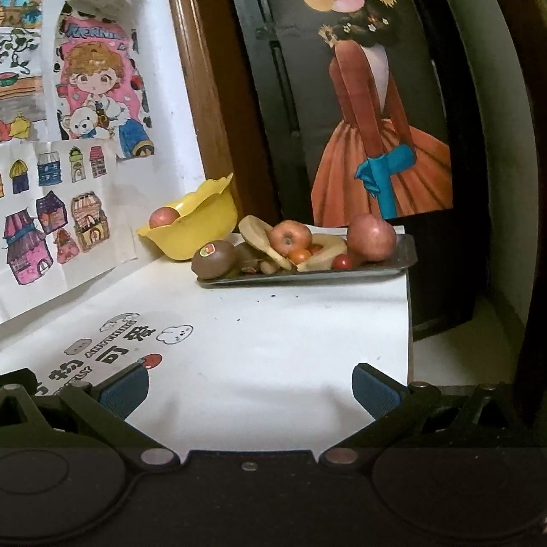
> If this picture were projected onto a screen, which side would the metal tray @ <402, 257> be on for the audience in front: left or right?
right
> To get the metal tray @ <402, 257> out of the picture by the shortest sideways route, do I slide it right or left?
right
